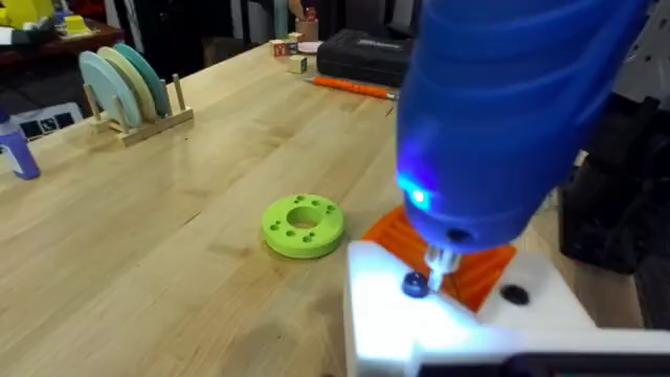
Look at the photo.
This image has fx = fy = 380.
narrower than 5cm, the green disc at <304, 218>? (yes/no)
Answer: no
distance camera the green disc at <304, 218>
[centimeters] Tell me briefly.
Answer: It's about 42.6cm away.
